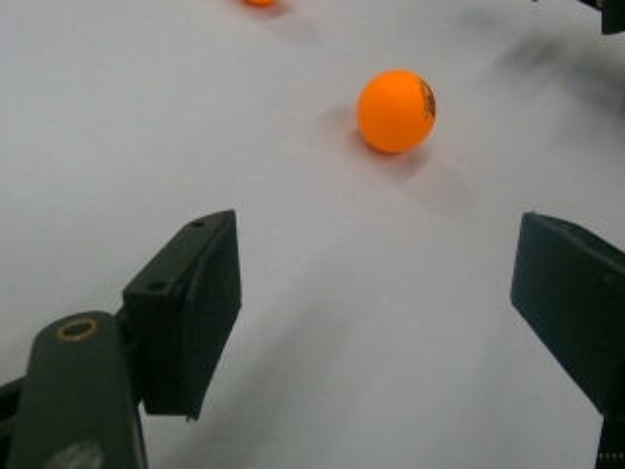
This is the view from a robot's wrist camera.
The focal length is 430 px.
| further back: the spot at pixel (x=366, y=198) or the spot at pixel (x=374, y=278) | The spot at pixel (x=366, y=198). |
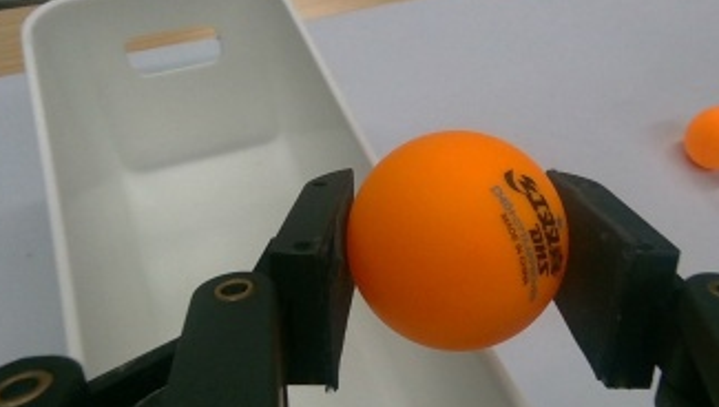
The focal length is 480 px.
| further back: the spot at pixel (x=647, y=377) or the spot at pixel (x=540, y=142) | The spot at pixel (x=540, y=142). |
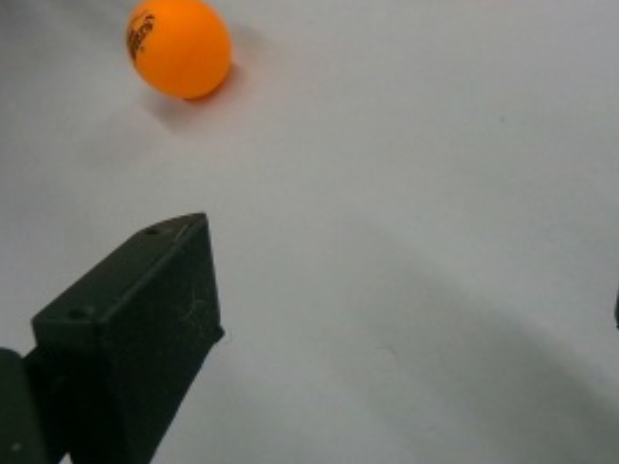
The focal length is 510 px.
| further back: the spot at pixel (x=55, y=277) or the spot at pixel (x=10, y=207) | The spot at pixel (x=10, y=207). |
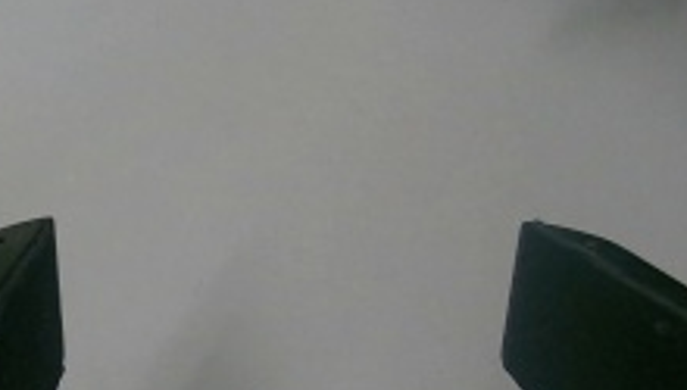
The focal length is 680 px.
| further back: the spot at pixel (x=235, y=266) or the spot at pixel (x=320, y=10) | The spot at pixel (x=320, y=10). |
